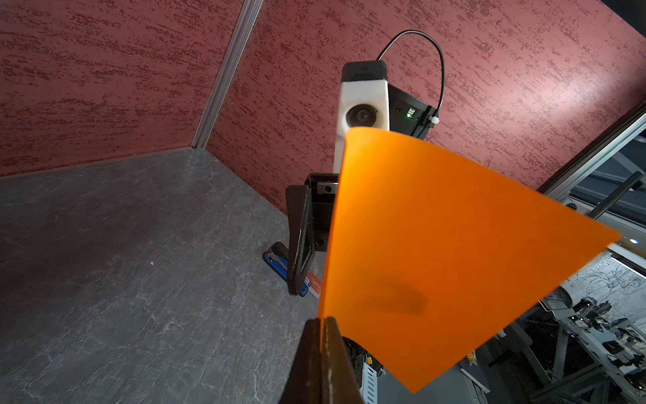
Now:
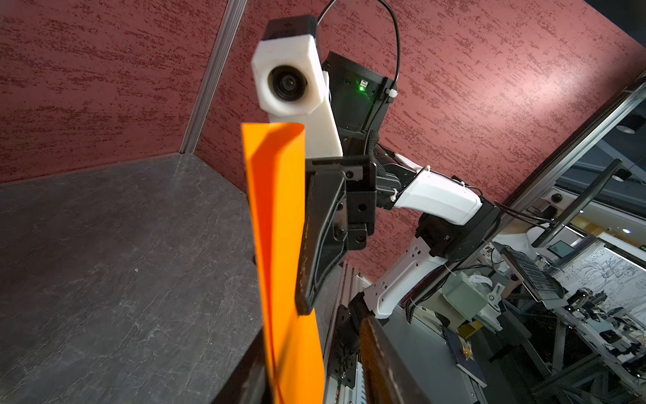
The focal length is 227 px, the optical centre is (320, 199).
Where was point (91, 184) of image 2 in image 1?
[107, 176]
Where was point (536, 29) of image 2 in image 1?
[559, 36]
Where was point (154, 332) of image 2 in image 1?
[170, 326]
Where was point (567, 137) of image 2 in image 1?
[585, 146]
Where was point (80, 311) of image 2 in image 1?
[99, 302]
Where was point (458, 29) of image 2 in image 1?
[477, 33]
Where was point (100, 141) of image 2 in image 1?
[117, 134]
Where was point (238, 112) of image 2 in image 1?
[251, 108]
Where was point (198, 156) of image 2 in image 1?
[209, 151]
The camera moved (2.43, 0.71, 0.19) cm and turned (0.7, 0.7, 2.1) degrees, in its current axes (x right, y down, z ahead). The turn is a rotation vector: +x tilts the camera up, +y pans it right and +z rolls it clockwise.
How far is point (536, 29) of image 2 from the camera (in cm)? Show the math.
In image 1: (559, 36)
Lens distortion: small, but non-square pixels can throw off triangulation
Depth ≈ 57.9 cm
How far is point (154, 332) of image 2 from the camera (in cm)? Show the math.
In image 1: (170, 326)
Lens distortion: small, but non-square pixels can throw off triangulation
Depth ≈ 39.0 cm
